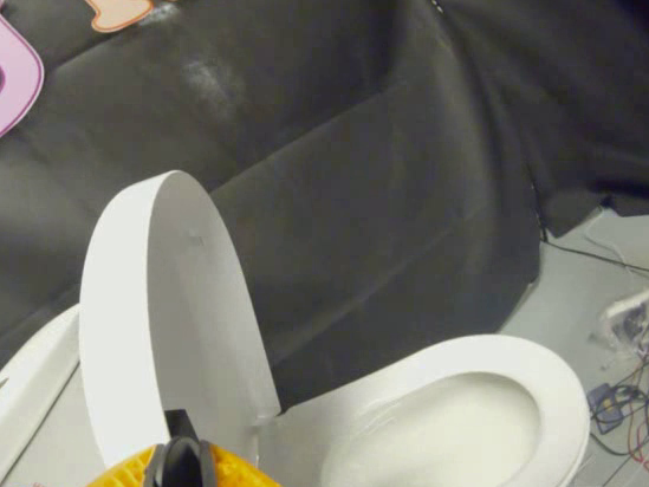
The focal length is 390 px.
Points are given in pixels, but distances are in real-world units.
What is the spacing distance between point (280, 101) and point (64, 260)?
1.614 feet

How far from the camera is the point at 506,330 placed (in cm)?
91.7

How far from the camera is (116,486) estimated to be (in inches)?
3.19

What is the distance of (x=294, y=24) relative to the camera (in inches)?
25.33

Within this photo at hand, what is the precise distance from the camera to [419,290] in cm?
83.5

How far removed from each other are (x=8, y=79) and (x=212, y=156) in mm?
384

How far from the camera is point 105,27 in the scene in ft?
1.549

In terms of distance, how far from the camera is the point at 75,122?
502 millimetres

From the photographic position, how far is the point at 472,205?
0.885m

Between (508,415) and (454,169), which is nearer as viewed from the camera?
(508,415)

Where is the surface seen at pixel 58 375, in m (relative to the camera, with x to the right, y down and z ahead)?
(-0.227, 0.131, 0.260)

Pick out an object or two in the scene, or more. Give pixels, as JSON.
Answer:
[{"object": "open white ceramic bowl", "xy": [463, 426]}]

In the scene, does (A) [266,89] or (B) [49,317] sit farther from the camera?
(A) [266,89]

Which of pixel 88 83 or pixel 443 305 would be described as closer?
pixel 88 83

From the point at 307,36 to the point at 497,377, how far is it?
0.708m

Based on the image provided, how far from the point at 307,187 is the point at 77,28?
1.686 ft

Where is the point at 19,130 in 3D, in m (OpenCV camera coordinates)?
(-0.457, -0.237, 0.458)

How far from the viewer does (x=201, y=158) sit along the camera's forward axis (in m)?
0.607
